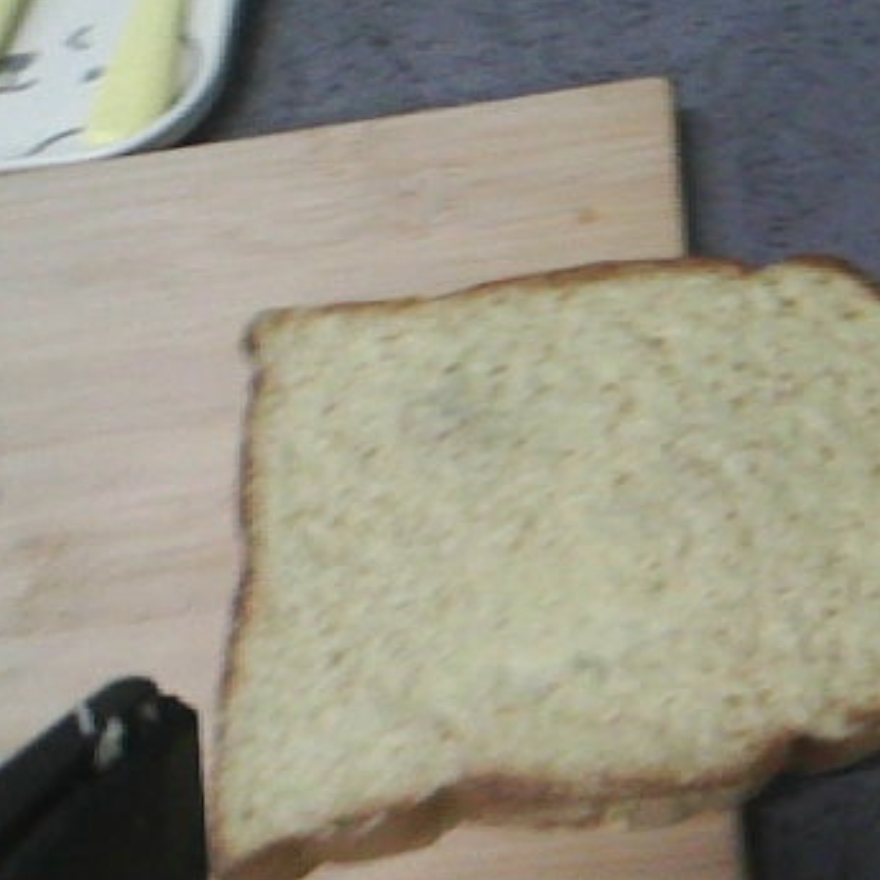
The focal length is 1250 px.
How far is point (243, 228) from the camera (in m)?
0.31
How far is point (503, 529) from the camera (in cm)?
24.3
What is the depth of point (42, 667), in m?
0.26
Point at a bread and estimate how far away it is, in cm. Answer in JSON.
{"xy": [610, 534], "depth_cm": 23.8}
